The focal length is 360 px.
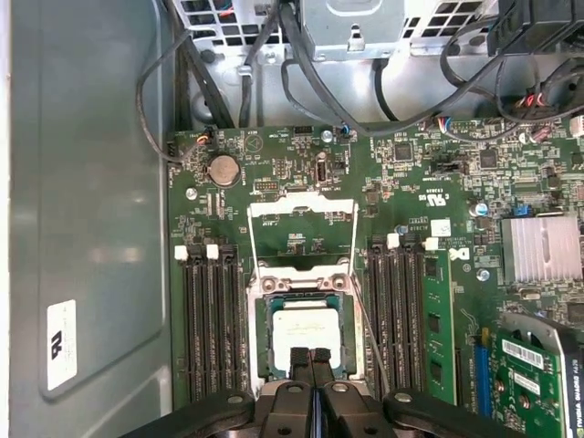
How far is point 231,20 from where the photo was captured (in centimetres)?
23.0

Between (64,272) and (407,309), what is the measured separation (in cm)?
19.6

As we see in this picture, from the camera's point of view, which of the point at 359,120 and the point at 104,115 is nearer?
the point at 104,115

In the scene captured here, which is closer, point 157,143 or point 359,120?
point 157,143

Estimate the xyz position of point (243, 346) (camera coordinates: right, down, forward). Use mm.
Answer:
(-31, 82, 241)

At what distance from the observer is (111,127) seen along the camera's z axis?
181 mm

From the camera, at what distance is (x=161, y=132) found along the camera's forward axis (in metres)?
0.243

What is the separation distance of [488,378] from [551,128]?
0.173 m

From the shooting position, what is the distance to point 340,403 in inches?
4.00

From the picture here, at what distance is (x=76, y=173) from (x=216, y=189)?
0.106m

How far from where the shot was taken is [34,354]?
121 mm

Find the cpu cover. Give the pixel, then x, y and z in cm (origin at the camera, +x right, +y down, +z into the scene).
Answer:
[301,200], at (0.8, -1.5, 24.4)

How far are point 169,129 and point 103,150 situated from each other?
0.090m

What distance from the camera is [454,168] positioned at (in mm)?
236

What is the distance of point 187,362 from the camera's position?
0.239 metres

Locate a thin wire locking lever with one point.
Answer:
(372, 336)

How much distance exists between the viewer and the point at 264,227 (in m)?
0.246

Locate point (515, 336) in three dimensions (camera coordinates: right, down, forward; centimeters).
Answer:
(12.9, 6.5, 20.5)
